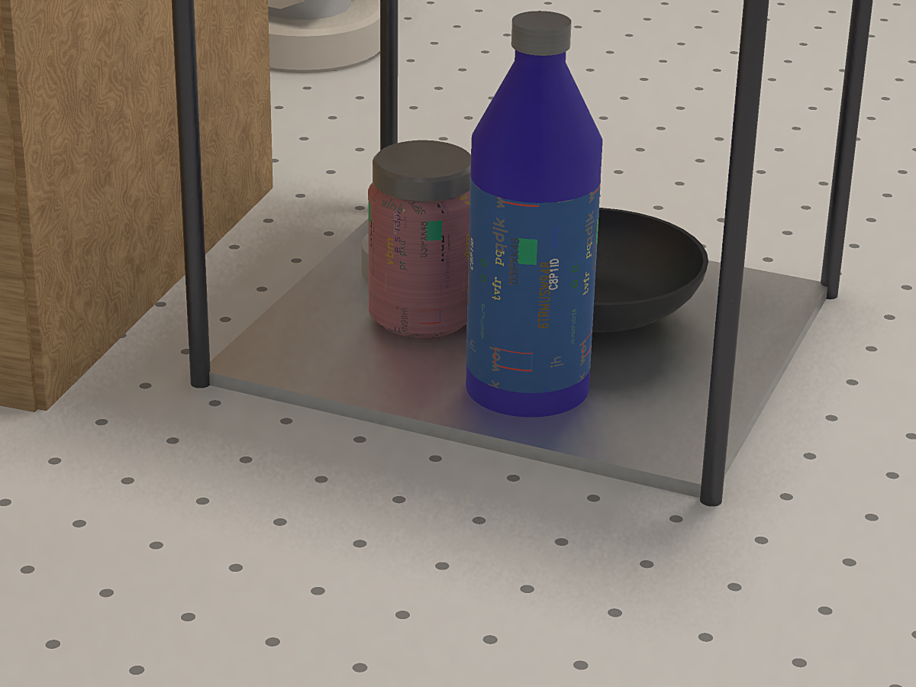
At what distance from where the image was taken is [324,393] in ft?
3.658

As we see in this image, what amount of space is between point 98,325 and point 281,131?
350mm

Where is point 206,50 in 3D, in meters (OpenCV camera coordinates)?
(-0.152, -0.177, 1.234)

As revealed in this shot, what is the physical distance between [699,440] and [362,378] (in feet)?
0.625

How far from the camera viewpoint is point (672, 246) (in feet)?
4.034

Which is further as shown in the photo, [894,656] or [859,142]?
[859,142]

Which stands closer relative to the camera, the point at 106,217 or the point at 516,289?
the point at 516,289

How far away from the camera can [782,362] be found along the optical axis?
3.790 ft

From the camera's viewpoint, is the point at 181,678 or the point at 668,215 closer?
the point at 181,678

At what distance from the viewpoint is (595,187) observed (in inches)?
41.48

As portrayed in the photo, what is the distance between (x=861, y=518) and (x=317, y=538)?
0.897ft

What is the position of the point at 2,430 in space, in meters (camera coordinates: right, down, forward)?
(-0.243, 0.046, 1.090)

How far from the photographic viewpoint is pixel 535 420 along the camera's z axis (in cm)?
109.4

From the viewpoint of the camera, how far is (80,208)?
110.8cm

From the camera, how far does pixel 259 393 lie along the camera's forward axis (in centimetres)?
112.6

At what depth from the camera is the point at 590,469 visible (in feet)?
3.484

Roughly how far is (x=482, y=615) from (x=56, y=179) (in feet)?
1.093
